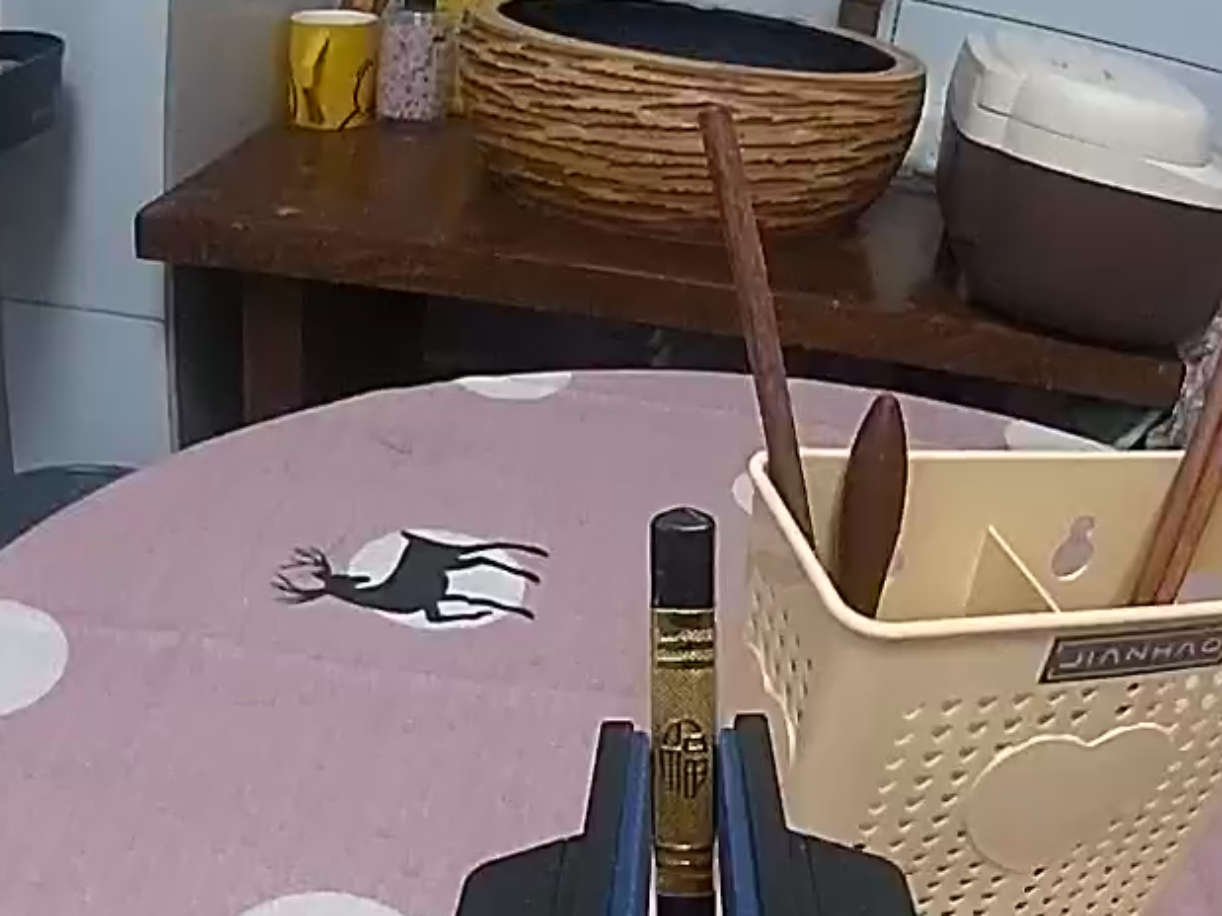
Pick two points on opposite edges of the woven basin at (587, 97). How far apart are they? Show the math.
Real span ≈ 34.4 cm
Opposite edges: (456, 84), (903, 154)
Span in pixels = √((903 − 456)² + (154 − 84)²) = 452 px
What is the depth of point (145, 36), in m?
0.82
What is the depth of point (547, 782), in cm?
38.6
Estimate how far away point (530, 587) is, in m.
0.48
